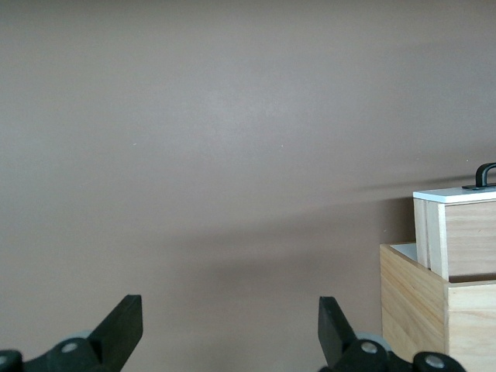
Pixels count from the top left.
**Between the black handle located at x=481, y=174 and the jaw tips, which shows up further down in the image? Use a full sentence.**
The jaw tips are further down in the image.

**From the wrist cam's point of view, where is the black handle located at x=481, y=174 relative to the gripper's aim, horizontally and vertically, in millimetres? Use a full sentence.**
In the wrist camera view, aligning the jaws with the black handle located at x=481, y=174 takes a move of 343 millimeters right and 60 millimeters up.

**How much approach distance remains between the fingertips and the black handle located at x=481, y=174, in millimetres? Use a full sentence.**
The remaining forward travel before the fingers are even with the black handle located at x=481, y=174 is 271 millimeters.

